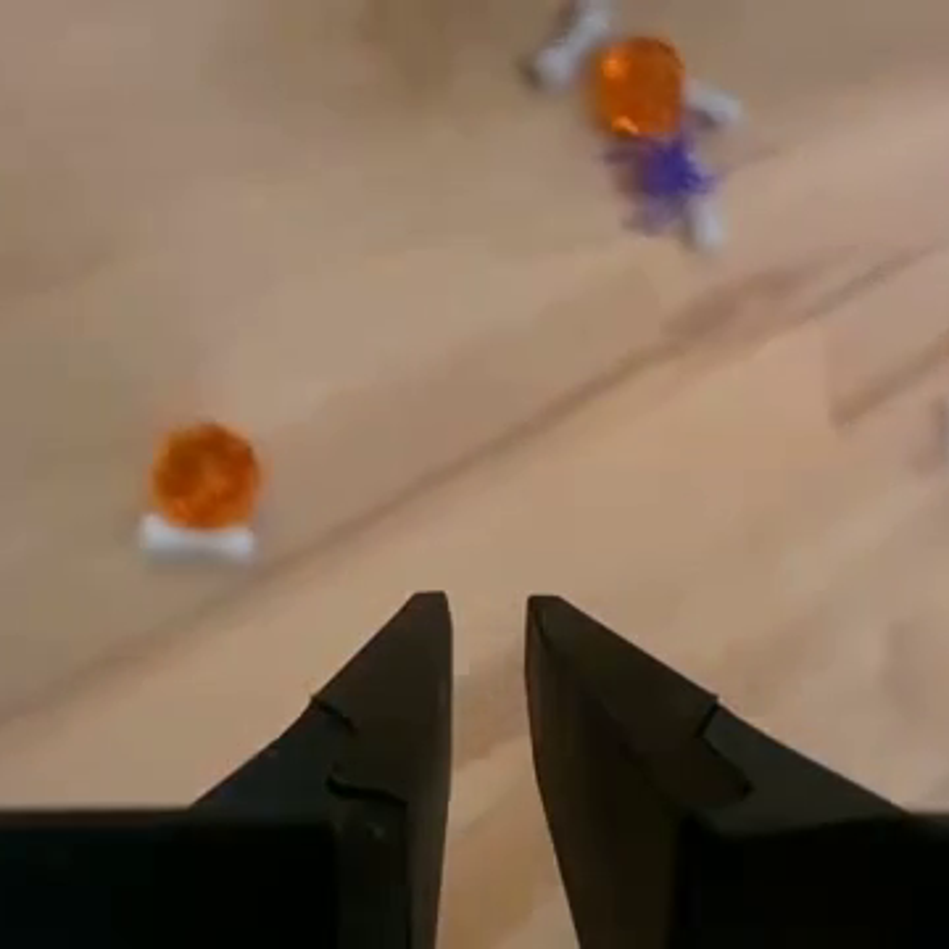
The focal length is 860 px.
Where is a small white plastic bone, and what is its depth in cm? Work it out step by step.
Pixel: (170, 541)
Endpoints: (140, 535), (253, 542)
Size in the image = sqrt((253 - 140)^2 + (542 - 535)^2) = 113 px
True size ≈ 2.5 cm
Distance from the camera = focal length * true size / size in the image = 860 * 2.5 / 113 = 19.0 cm
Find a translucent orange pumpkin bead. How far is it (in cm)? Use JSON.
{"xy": [636, 67], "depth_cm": 22.2}
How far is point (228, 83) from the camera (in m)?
0.178
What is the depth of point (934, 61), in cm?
27.9
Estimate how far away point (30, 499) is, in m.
0.175
